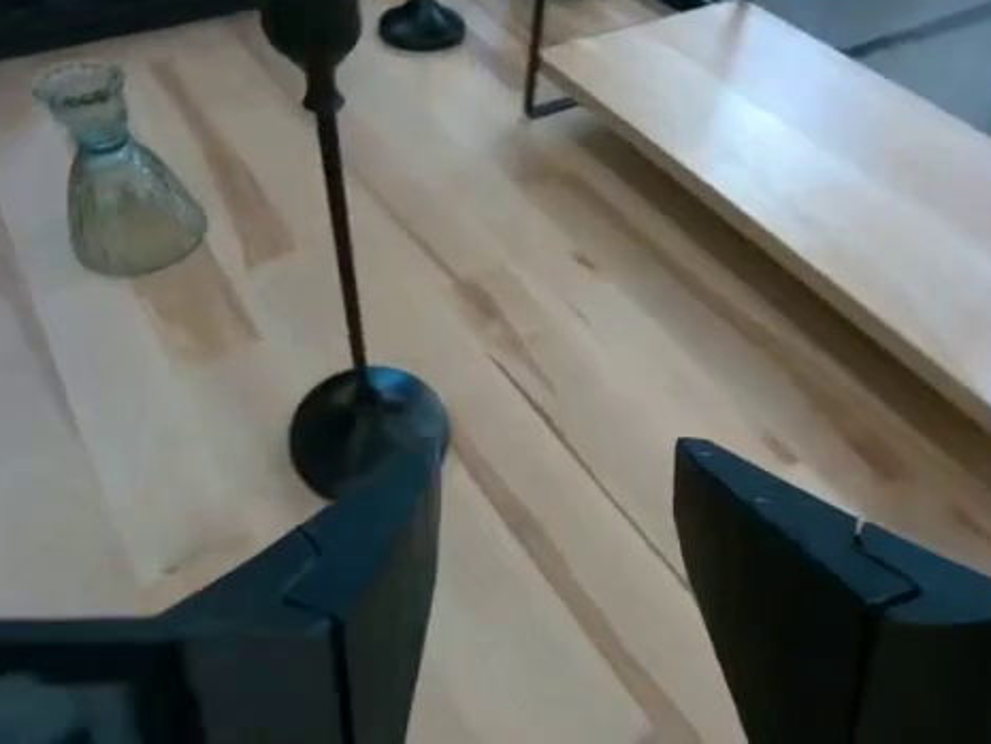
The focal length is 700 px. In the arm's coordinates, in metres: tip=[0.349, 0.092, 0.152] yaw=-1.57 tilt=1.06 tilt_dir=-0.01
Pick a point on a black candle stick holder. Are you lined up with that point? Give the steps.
Black candle stick holder: at (374, 414)
Going straight down, the gripper lands at: (527, 730)
Offset right in the picture ≈ -0.064 m
Offset up in the picture ≈ 0.116 m
Picture right, in the arm's axes = (cos(yaw), sin(yaw)) = (cos(-1.57), sin(-1.57)) = (0.001, -1.000)
Picture up, in the arm's axes = (-sin(yaw), cos(yaw)) = (1.000, 0.001)
Move = offset right × picture right + offset up × picture up = -0.064 × (0.001, -1.000) + 0.116 × (1.000, 0.001) = (0.116, 0.064) m
Target = tip + move = (0.349, 0.092) + (0.116, 0.064) = (0.465, 0.156) m
Length of the move = √(0.116² + 0.064²) = 0.132 m
Lined up (within 0.02 m)? 0.132 ≥ 0.02, so no
